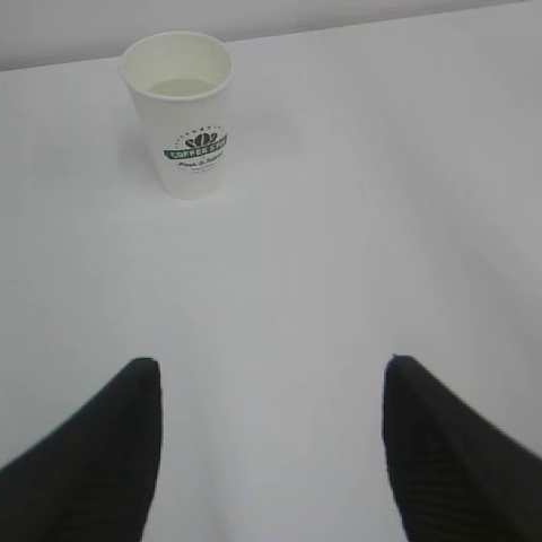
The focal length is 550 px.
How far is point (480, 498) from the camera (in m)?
0.074
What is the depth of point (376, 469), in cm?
33.8
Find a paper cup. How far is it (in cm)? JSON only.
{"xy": [175, 72], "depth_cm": 45.8}
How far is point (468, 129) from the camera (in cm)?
54.3
